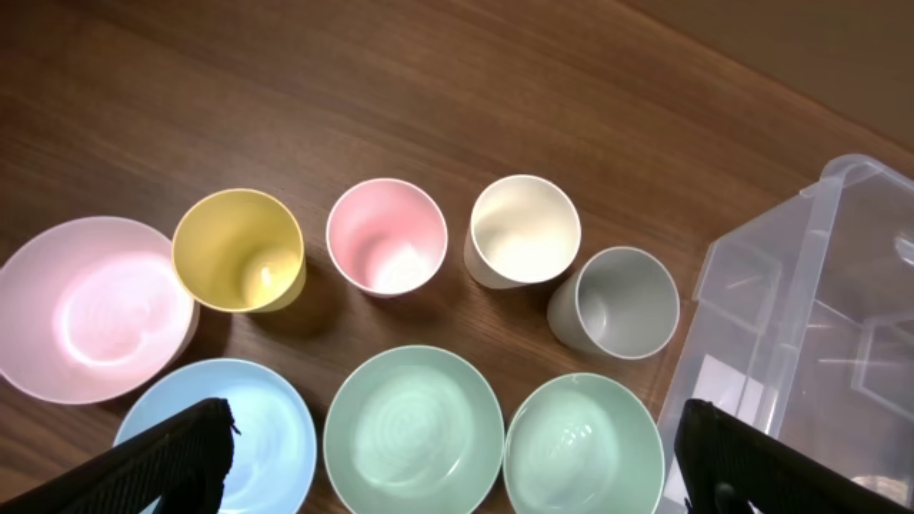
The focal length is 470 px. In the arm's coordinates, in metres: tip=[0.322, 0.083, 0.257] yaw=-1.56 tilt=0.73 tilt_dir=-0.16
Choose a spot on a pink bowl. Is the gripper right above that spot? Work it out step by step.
Pink bowl: pixel (96, 304)
Where the gripper would land: (400, 393)
Gap right in the picture: about -0.222 m
Gap up in the picture: about 0.058 m
Picture right, in the arm's axes = (cos(yaw), sin(yaw)) = (cos(-1.56), sin(-1.56)) = (0.011, -1.000)
Picture up, in the arm's axes = (-sin(yaw), cos(yaw)) = (1.000, 0.011)
Move = gap right * picture right + gap up * picture up = -0.222 * (0.011, -1.000) + 0.058 * (1.000, 0.011) = (0.056, 0.223) m
Goal = tip + move = (0.322, 0.083) + (0.056, 0.223) = (0.378, 0.306) m
Length of the move = sqrt(0.056^2 + 0.223^2) = 0.230 m
Lined up (within 0.02 m)? 0.230 >= 0.02, so no
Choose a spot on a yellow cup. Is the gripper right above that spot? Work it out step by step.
Yellow cup: pixel (239, 243)
Where the gripper would land: (400, 393)
Gap right in the picture: about -0.124 m
Gap up in the picture: about 0.104 m
Picture right, in the arm's axes = (cos(yaw), sin(yaw)) = (cos(-1.56), sin(-1.56)) = (0.011, -1.000)
Picture up, in the arm's axes = (-sin(yaw), cos(yaw)) = (1.000, 0.011)
Move = gap right * picture right + gap up * picture up = -0.124 * (0.011, -1.000) + 0.104 * (1.000, 0.011) = (0.103, 0.125) m
Goal = tip + move = (0.322, 0.083) + (0.103, 0.125) = (0.425, 0.208) m
Length of the move = sqrt(0.103^2 + 0.125^2) = 0.162 m
Lined up (within 0.02 m)? 0.162 >= 0.02, so no
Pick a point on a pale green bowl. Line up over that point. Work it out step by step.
Pale green bowl: pixel (414, 430)
Where the gripper would land: (400, 393)
Gap right in the picture: about 0.012 m
Gap up in the picture: about -0.027 m
Picture right, in the arm's axes = (cos(yaw), sin(yaw)) = (cos(-1.56), sin(-1.56)) = (0.011, -1.000)
Picture up, in the arm's axes = (-sin(yaw), cos(yaw)) = (1.000, 0.011)
Move = gap right * picture right + gap up * picture up = 0.012 * (0.011, -1.000) + (-0.027) * (1.000, 0.011) = (-0.027, -0.012) m
Goal = tip + move = (0.322, 0.083) + (-0.027, -0.012) = (0.295, 0.071) m
Length of the move = sqrt((-0.027)^2 + (-0.012)^2) = 0.030 m
Lined up to begin with (within 0.02 m)? 0.030 >= 0.02, so no
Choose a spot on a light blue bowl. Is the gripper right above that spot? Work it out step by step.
Light blue bowl: pixel (272, 476)
Where the gripper would land: (400, 393)
Gap right in the picture: about -0.088 m
Gap up in the picture: about -0.058 m
Picture right, in the arm's axes = (cos(yaw), sin(yaw)) = (cos(-1.56), sin(-1.56)) = (0.011, -1.000)
Picture up, in the arm's axes = (-sin(yaw), cos(yaw)) = (1.000, 0.011)
Move = gap right * picture right + gap up * picture up = -0.088 * (0.011, -1.000) + (-0.058) * (1.000, 0.011) = (-0.059, 0.087) m
Goal = tip + move = (0.322, 0.083) + (-0.059, 0.087) = (0.263, 0.170) m
Length of the move = sqrt((-0.059)^2 + 0.087^2) = 0.105 m
Lined up (within 0.02 m)? 0.105 >= 0.02, so no
